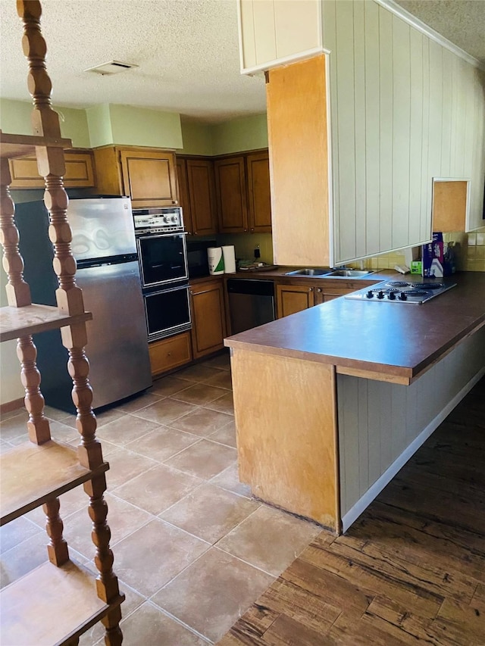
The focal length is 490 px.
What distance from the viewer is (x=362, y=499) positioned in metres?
2.43

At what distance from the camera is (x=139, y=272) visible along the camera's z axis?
13.5 feet

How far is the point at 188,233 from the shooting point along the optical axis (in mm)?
4898

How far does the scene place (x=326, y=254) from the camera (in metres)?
2.00

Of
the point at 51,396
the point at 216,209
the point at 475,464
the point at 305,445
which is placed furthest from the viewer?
the point at 216,209

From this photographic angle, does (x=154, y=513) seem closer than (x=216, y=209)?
Yes

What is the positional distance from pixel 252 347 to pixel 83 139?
2.87 meters

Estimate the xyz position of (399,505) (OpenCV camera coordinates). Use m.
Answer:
(0.79, 0.92, 2.47)

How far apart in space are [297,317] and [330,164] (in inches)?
41.2

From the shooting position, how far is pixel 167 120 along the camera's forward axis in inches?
176

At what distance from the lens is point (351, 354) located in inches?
80.6

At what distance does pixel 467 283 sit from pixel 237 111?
2659mm

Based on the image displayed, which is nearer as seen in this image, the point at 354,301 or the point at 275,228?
the point at 275,228

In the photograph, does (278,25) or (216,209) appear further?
(216,209)

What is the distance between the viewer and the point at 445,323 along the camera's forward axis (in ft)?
7.92

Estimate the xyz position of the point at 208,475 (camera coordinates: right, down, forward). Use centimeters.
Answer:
(-20, 90, 288)

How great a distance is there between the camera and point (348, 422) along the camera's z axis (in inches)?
88.8

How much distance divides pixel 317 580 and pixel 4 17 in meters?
2.75

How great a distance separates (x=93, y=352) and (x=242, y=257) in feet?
7.90

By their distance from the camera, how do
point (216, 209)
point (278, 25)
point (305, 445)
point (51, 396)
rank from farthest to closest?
point (216, 209)
point (51, 396)
point (305, 445)
point (278, 25)

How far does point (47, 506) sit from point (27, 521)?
3.60 feet

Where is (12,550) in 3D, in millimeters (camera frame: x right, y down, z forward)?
(-1108, 1098, 2357)

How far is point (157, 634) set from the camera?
180 centimetres
